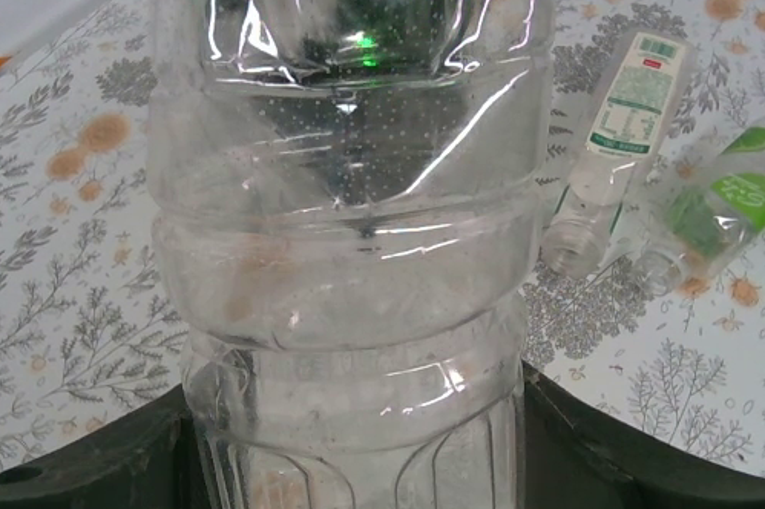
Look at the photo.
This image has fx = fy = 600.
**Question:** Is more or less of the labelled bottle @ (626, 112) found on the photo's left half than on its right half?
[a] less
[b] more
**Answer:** [a] less

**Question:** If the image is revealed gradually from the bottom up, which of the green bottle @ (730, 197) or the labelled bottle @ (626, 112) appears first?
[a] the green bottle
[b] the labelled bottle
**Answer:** [a] the green bottle

